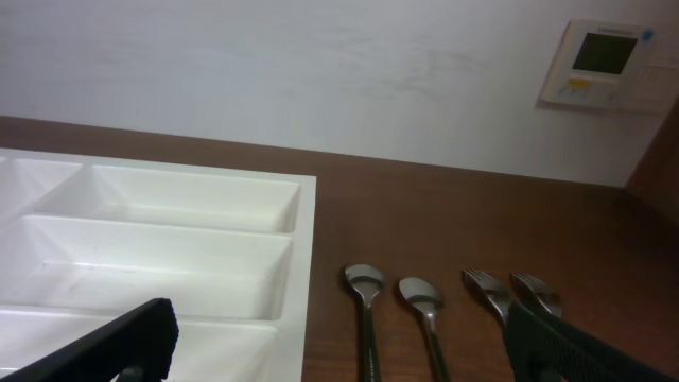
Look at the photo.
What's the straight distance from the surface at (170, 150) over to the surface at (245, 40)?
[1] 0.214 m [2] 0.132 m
1
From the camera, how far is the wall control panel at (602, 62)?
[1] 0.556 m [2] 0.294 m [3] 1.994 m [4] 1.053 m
1
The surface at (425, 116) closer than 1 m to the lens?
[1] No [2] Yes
2
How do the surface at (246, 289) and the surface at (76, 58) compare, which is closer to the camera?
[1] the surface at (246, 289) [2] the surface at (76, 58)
1
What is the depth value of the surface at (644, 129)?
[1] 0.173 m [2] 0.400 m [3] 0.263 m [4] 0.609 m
4
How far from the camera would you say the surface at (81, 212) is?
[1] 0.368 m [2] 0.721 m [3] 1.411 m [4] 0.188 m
1
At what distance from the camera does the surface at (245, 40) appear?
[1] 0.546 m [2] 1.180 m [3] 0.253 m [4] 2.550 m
1
